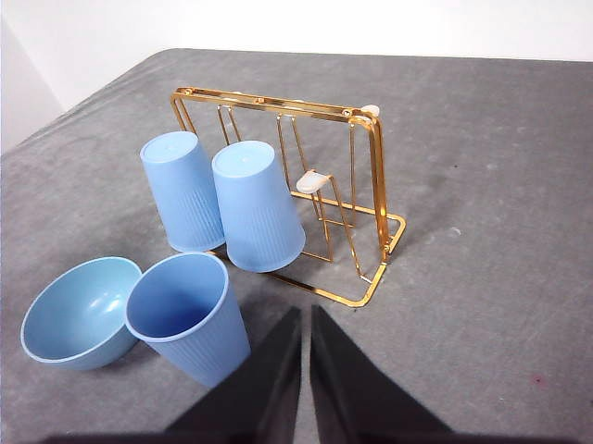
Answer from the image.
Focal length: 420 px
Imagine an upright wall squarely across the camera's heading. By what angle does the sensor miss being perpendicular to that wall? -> 47°
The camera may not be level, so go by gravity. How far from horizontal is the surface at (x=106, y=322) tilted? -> 14°
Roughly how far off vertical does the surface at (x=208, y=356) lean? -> 7°
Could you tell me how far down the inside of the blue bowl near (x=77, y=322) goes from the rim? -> 5.1 cm
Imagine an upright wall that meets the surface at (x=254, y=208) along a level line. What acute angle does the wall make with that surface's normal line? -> 81°
